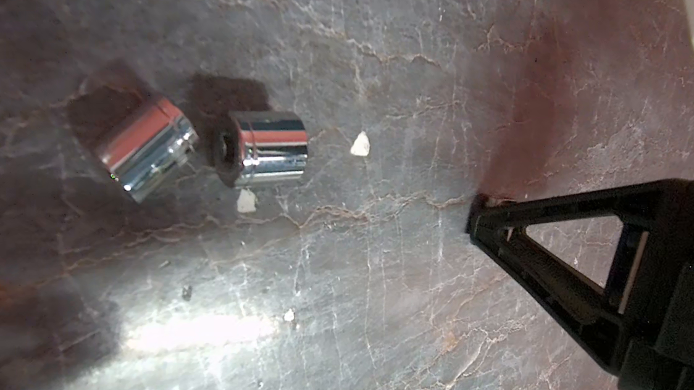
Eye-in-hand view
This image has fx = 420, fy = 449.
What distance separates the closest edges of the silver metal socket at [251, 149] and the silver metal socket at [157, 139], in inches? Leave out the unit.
0.4

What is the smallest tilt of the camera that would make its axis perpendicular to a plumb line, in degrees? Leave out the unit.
49

